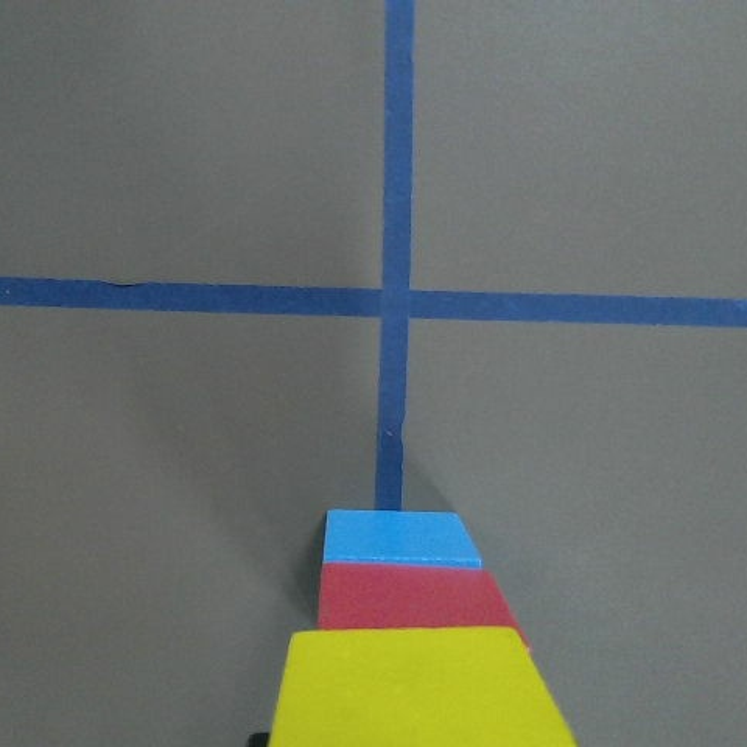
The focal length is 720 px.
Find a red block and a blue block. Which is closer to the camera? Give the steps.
Red block: at (364, 595), depth ≈ 20.3 cm
Blue block: at (413, 537), depth ≈ 24.0 cm
Depths: 20.3 < 24.0
Answer: red block
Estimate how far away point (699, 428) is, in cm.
26.8
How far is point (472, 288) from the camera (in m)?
0.261
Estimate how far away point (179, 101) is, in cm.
25.2
